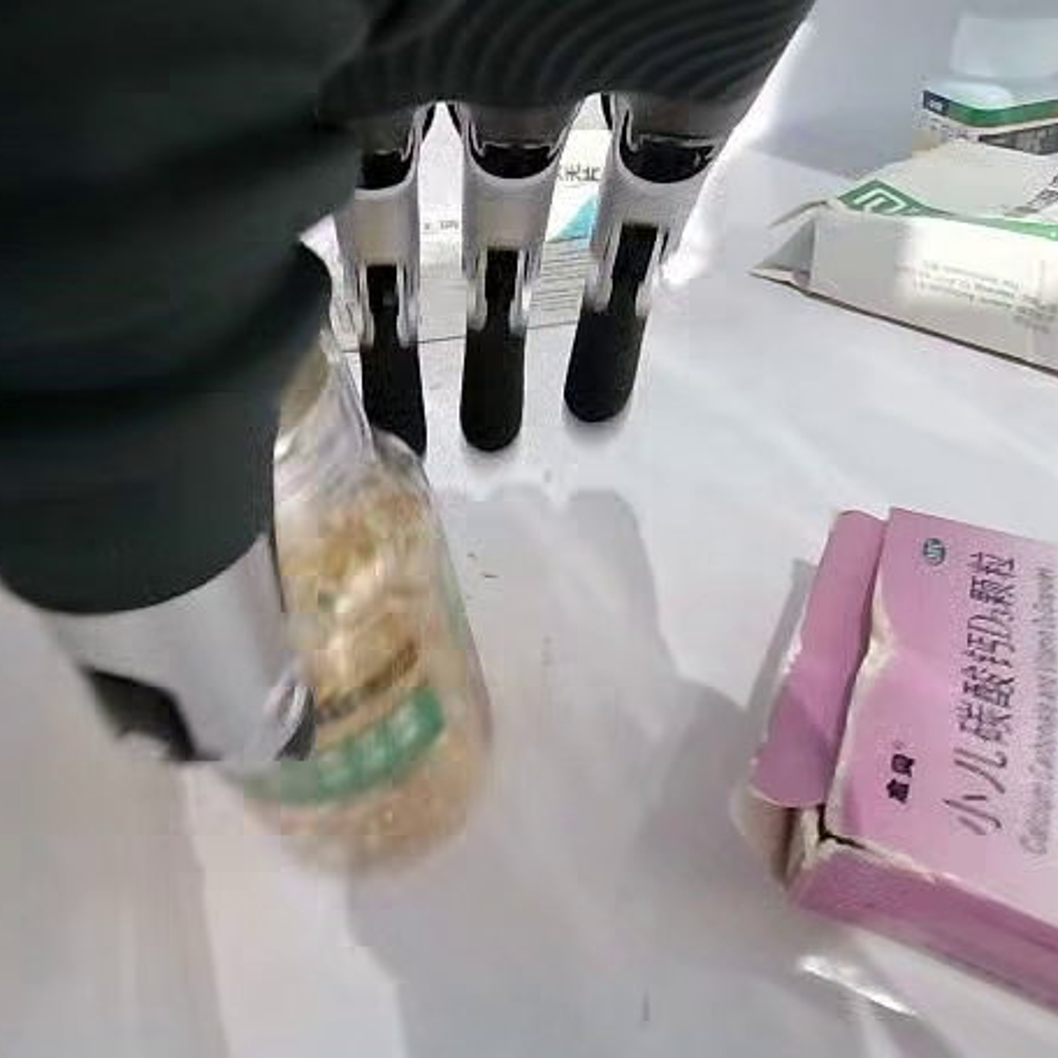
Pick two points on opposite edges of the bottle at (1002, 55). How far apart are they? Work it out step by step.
Real span ≈ 4.9 cm
Edge pixels: (1001, 144), (1004, 5)
Span in pixels = √((1004 - 1001)² + (144 - 5)²) = 139 px
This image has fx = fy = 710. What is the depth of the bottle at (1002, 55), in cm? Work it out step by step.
Distance = focal length · real span / span in pixels = 710 · 4.9 / 139 = 25.0 cm
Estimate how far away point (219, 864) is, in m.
0.154
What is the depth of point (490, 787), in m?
0.154
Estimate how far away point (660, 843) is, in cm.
14.0
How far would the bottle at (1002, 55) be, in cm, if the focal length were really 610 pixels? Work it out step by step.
Distance = focal length · real span / span in pixels = 610 · 4.9 / 139 = 21.5 cm
